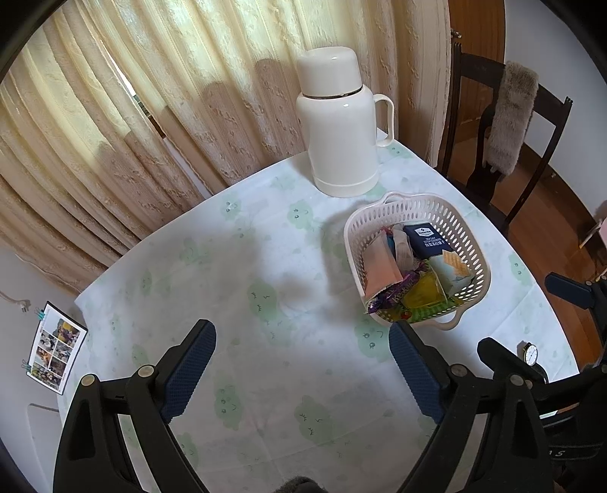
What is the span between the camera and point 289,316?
0.32 metres

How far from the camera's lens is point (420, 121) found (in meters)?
0.92

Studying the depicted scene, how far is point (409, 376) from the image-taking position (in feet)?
0.28

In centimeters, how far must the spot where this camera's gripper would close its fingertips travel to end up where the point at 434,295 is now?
16.1

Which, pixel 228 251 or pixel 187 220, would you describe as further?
pixel 187 220

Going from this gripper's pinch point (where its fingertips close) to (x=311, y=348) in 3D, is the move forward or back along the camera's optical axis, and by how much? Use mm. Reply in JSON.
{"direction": "forward", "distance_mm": 156}

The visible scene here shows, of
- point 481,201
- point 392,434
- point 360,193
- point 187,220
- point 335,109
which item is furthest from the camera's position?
point 481,201

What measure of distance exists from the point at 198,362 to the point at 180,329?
0.31 m

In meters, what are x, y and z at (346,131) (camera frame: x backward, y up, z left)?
(-0.289, 0.177, -0.062)

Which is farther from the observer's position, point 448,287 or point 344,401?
point 344,401

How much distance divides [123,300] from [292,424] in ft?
1.42

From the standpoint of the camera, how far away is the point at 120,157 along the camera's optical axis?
57.5 centimetres

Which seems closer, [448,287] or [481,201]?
[448,287]

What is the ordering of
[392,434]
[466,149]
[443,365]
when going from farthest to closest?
[466,149] > [392,434] > [443,365]

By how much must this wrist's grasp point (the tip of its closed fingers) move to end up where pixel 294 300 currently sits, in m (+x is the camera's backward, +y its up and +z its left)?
(-0.195, -0.026, 0.011)

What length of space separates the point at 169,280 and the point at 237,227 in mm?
170

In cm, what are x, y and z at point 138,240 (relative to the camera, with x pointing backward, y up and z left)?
(-85.4, 7.7, 73.2)

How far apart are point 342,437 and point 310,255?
0.26 metres

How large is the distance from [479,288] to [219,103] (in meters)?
0.90

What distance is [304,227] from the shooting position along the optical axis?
384mm

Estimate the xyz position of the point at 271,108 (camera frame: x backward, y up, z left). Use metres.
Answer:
(-0.772, 0.582, 0.121)

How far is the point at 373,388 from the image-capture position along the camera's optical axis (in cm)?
24.4

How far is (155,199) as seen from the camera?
77.1 centimetres

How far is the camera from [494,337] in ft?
0.74

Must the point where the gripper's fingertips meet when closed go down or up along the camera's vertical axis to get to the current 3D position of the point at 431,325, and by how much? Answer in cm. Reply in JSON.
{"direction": "down", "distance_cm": 3.3}

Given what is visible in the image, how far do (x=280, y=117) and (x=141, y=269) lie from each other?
77.1 centimetres

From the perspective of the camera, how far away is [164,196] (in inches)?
31.00
